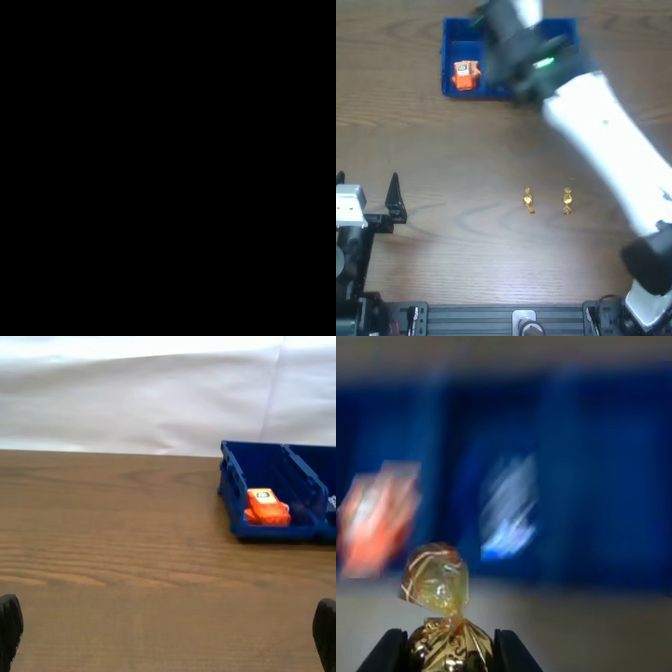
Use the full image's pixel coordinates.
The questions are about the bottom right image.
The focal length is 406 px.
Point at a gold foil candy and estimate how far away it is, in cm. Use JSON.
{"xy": [435, 580], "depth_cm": 8.9}
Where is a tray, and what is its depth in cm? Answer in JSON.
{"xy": [623, 478], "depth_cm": 35.1}
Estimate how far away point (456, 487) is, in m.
0.359
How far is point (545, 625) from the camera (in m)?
0.331
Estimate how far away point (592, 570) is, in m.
0.335
